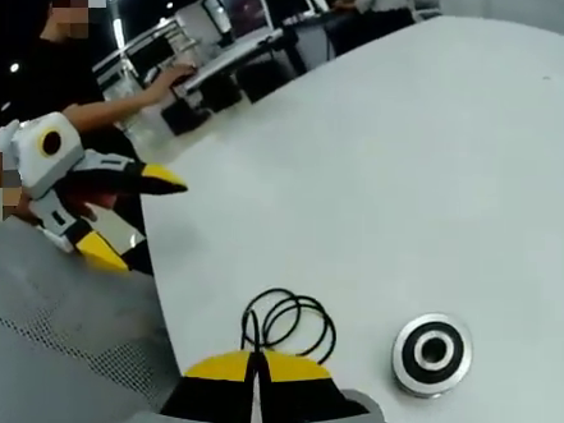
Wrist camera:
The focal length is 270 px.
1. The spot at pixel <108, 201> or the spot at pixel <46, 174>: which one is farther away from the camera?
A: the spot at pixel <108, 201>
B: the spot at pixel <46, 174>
A
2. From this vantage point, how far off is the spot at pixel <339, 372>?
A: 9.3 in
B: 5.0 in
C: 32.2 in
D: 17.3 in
B
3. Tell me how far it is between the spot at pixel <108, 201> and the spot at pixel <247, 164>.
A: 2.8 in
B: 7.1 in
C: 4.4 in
B
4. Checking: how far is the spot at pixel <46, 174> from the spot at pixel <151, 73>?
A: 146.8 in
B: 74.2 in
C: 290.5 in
A
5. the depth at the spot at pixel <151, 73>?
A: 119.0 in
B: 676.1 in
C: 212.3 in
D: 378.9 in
A
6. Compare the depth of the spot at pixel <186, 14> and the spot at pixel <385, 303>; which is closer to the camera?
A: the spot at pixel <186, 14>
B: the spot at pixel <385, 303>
B
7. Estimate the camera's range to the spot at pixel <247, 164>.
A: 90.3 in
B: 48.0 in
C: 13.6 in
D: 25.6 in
C
